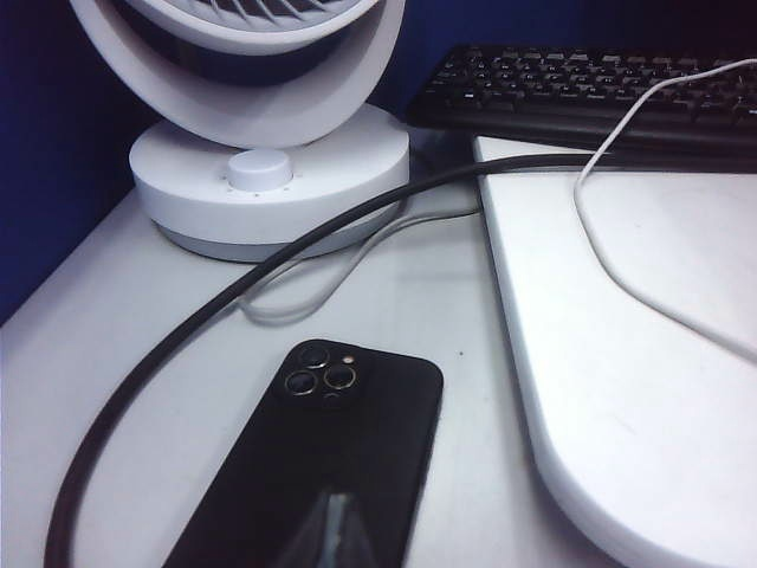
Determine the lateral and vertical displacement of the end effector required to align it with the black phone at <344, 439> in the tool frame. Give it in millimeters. left: 10 mm and down: 87 mm
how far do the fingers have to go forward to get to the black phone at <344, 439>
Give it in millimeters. 102 mm
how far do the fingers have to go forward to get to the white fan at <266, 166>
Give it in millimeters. 268 mm
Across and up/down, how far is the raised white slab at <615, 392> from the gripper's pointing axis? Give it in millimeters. right: 92 mm and down: 52 mm
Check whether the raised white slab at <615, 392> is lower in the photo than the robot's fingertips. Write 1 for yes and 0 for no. 0
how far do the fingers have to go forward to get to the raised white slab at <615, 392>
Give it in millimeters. 92 mm
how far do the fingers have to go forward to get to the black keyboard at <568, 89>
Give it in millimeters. 354 mm
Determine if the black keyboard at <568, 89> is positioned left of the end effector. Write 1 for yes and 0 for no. 0
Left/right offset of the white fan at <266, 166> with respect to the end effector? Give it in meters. left: 0.07 m
